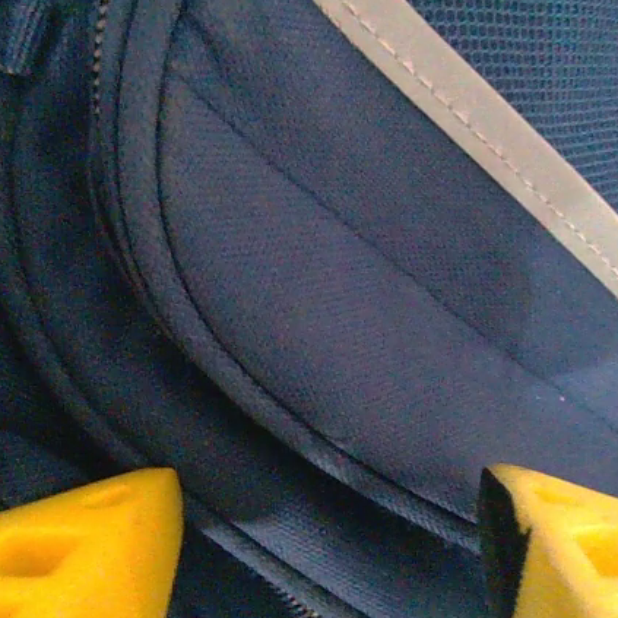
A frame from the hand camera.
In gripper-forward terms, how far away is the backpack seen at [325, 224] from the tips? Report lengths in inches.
0.9 in
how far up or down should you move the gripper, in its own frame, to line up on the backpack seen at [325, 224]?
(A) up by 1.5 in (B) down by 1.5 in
(A) up by 1.5 in
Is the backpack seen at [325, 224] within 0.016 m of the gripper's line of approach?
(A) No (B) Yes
(A) No
